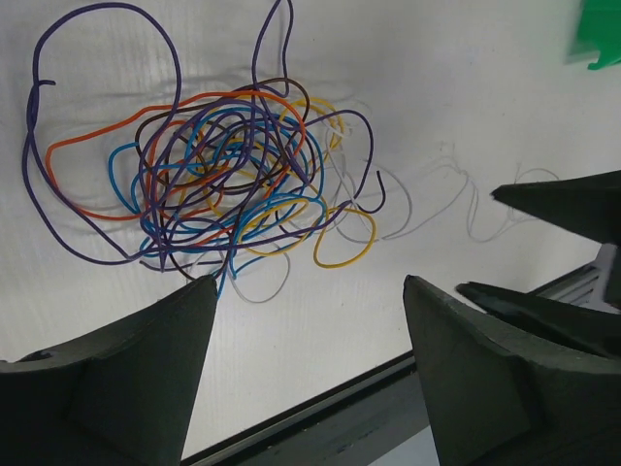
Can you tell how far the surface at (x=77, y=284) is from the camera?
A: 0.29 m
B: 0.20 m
B
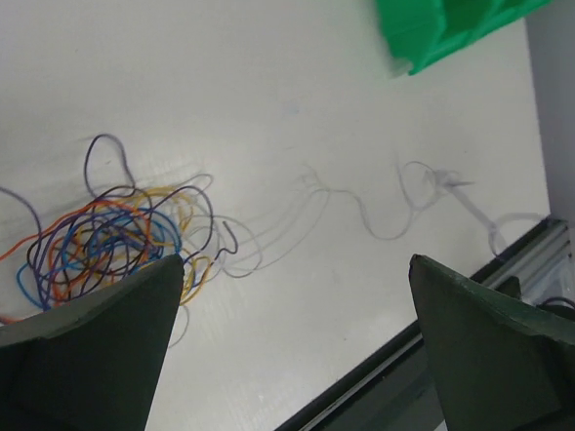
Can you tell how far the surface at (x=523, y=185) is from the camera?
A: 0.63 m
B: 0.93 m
A
